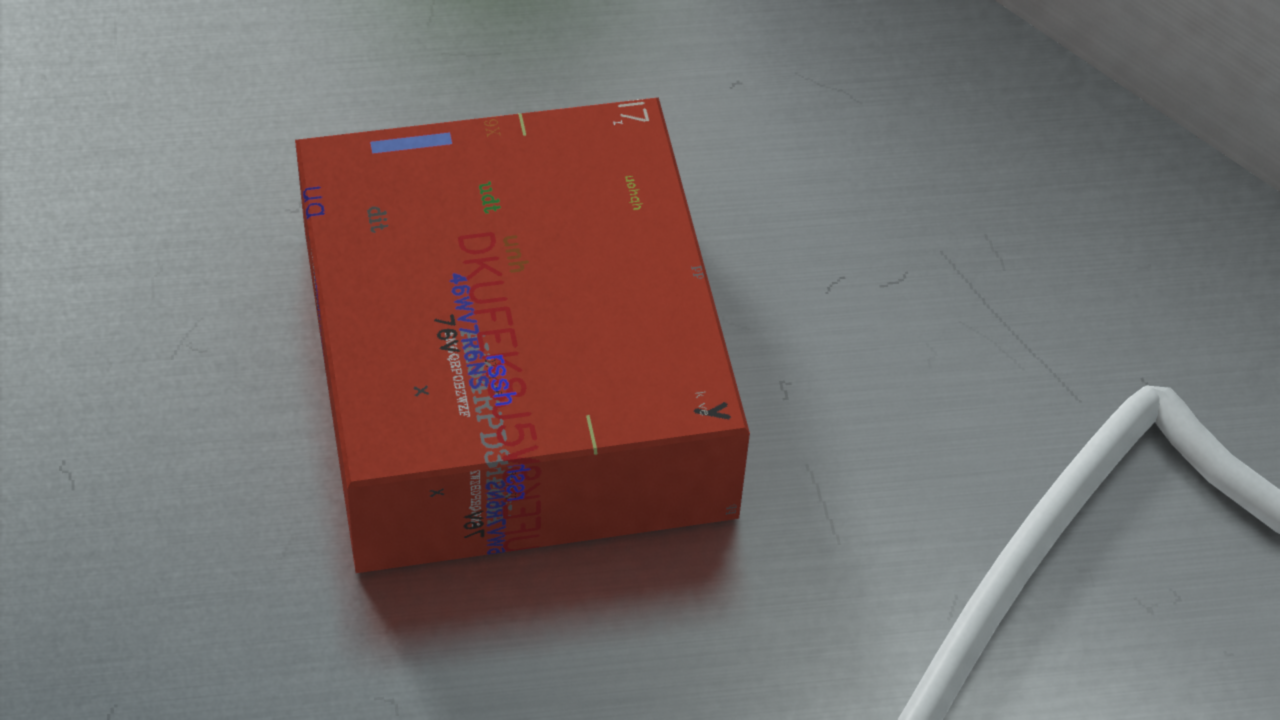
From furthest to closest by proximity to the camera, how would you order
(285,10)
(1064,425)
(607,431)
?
(285,10)
(1064,425)
(607,431)

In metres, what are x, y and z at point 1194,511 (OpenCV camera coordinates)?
(0.104, 0.028, 0.465)

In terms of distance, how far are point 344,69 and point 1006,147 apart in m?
0.140

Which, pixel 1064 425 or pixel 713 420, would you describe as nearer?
pixel 713 420

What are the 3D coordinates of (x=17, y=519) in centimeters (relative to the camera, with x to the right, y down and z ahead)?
(-11.4, 2.9, 45.4)

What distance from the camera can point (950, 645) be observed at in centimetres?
43.8

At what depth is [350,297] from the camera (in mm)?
452

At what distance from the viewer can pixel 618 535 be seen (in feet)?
1.496

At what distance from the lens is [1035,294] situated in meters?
0.496

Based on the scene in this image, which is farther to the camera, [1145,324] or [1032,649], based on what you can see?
[1145,324]

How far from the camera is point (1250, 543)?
46.1 cm

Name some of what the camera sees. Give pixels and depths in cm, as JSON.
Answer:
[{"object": "box", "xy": [517, 334], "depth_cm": 44.8}]

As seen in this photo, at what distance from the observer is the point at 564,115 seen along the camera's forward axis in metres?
0.481

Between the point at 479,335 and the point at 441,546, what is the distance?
3.9 cm

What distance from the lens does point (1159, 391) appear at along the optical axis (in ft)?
1.555

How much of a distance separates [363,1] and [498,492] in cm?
14.7

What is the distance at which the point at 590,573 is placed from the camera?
452 mm

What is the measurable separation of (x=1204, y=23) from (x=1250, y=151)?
0.030 m
